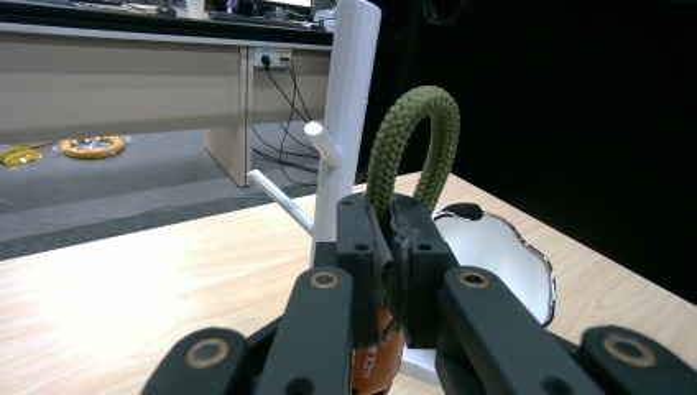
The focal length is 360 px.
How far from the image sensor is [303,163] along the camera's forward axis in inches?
82.54

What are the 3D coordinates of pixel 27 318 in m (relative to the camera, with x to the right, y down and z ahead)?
(-0.262, 0.098, 0.289)

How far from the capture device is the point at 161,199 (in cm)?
164.3

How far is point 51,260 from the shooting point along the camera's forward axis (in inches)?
13.76

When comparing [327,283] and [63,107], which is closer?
[327,283]

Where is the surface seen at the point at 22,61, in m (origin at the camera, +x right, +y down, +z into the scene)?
(-1.030, -0.429, 1.119)

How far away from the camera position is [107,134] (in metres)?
1.373

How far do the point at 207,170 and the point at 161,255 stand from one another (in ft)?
5.533

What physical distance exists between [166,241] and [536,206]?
3.674 ft

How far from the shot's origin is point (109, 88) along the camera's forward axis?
129.1 cm

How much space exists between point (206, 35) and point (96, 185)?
0.928 m

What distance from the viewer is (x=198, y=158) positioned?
2065 mm

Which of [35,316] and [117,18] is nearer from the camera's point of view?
[35,316]

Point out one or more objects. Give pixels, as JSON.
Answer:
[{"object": "yellow ring", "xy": [92, 147]}]

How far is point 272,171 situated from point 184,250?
1593 millimetres

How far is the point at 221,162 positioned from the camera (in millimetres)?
1993

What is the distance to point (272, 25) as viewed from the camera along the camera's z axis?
147.4 centimetres

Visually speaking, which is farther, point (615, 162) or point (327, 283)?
point (615, 162)
